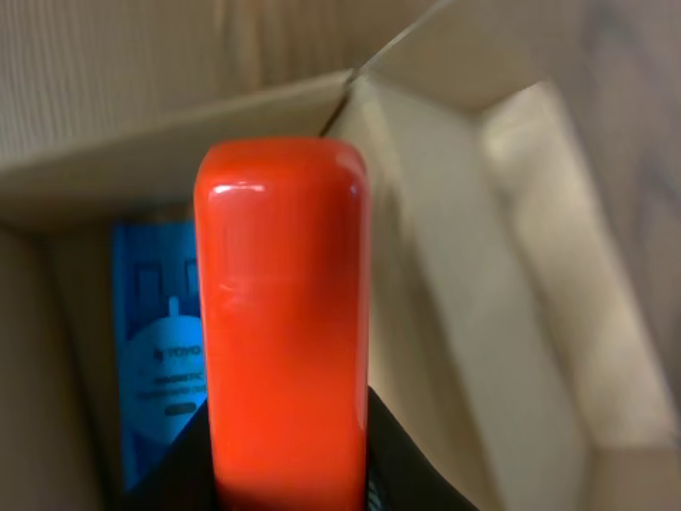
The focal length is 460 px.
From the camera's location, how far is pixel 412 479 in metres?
0.06

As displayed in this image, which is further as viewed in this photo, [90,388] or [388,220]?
[90,388]

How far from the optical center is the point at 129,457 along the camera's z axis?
7.35 inches

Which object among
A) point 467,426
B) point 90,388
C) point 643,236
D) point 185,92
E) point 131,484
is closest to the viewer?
point 467,426

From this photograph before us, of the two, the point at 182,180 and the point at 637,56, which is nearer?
the point at 182,180

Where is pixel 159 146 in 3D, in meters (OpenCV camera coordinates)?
(-0.061, -0.037, 0.149)

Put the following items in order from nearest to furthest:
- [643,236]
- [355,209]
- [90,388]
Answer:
[355,209] < [90,388] < [643,236]

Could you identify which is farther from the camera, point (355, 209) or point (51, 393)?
point (51, 393)

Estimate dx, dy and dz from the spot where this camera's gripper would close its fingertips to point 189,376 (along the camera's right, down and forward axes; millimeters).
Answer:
(-55, 18, 97)

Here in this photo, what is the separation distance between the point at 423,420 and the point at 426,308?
4.0cm

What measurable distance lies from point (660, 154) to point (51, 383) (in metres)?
0.37

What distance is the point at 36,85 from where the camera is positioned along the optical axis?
0.21m

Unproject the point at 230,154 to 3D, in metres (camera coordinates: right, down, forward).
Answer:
(-0.014, -0.013, 0.059)

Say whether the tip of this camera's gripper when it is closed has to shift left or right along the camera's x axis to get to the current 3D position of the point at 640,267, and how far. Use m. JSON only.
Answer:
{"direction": "right", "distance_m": 0.194}

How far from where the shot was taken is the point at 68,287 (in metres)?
0.21

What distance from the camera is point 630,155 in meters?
0.31

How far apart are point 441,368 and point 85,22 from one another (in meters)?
0.24

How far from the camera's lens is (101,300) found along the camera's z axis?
0.696ft

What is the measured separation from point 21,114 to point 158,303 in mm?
120

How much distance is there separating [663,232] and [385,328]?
0.24 metres

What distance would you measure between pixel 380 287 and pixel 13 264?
0.14 m

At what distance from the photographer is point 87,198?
0.17 metres

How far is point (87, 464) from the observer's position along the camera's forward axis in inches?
7.31

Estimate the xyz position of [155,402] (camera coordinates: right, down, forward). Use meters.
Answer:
(-0.079, 0.063, 0.189)

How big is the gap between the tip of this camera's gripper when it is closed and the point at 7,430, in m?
0.10

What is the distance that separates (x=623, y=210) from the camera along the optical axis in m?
0.30

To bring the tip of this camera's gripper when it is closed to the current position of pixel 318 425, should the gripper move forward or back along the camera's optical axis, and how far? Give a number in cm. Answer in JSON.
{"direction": "back", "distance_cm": 3.0}
